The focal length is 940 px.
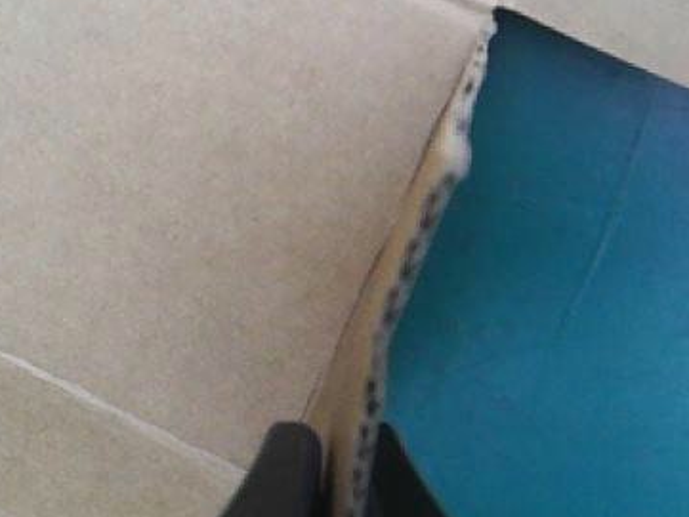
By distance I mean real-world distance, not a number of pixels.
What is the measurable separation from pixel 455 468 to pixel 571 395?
2.8cm

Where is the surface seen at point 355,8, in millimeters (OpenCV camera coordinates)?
(2, -46, 171)

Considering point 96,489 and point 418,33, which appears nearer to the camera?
point 418,33

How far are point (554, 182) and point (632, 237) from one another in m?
0.017

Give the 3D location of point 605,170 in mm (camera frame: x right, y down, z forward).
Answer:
(47, -16, 171)

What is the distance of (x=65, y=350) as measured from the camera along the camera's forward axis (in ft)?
0.652

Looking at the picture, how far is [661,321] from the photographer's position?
17.6cm

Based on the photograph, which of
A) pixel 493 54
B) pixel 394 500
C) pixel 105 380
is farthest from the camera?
pixel 105 380

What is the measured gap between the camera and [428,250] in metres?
0.181

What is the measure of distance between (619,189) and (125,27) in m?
0.097

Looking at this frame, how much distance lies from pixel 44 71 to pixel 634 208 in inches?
4.55

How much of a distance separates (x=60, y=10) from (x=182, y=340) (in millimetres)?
70

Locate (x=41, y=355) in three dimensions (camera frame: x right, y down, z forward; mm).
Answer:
(-65, 21, 200)

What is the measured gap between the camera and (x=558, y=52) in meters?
0.167

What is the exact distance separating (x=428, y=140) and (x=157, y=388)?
0.077 meters

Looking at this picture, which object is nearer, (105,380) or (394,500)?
(394,500)

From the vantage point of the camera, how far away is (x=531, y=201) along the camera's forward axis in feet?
0.574

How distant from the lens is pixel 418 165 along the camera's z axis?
0.178 meters

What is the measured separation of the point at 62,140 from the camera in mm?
188

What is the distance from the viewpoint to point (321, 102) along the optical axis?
0.580ft

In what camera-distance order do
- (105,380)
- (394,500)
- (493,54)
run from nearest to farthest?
1. (394,500)
2. (493,54)
3. (105,380)

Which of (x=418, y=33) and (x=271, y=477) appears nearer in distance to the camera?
(x=271, y=477)

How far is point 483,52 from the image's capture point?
0.168 meters
